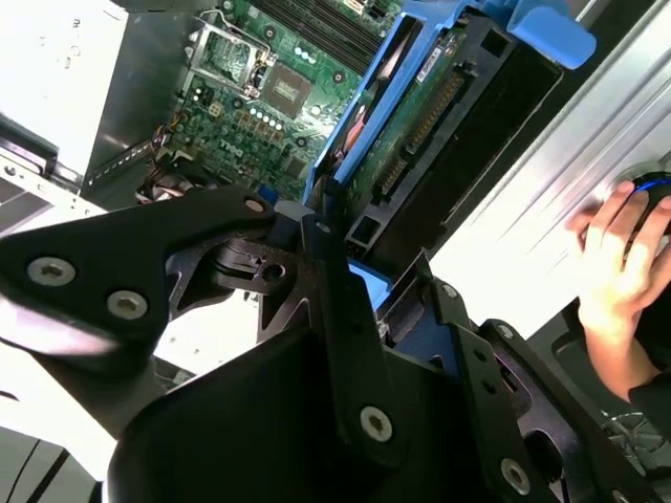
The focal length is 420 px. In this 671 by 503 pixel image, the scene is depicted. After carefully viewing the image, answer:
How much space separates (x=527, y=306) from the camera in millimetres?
536

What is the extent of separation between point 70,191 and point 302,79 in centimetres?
22.8

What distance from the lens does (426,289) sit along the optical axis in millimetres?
130

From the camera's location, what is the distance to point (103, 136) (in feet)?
1.035

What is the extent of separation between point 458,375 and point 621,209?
0.421 metres

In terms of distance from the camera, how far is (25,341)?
0.063 metres

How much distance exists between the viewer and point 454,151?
123 mm

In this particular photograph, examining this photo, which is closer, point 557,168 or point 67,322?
point 67,322

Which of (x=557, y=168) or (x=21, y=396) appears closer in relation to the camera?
(x=21, y=396)

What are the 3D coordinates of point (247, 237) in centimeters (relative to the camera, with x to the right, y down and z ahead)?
(-2.2, -0.3, 10.5)

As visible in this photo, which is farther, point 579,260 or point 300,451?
point 579,260

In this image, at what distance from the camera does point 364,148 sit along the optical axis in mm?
145

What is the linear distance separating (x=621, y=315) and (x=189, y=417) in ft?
1.815

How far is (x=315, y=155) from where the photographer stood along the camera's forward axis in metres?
0.444

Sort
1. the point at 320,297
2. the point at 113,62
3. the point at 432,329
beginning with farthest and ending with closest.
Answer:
the point at 113,62
the point at 432,329
the point at 320,297

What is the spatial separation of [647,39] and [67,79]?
486 mm

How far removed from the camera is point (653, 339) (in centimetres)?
77.0

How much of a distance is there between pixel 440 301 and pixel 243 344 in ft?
1.767

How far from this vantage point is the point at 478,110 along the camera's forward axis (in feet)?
0.383

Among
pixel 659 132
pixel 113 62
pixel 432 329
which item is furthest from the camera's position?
pixel 659 132

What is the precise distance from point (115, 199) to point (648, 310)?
89.0cm

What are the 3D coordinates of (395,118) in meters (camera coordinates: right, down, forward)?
(0.020, -0.042, 0.133)

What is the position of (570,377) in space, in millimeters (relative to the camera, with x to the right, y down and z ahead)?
(423, 229, 733)
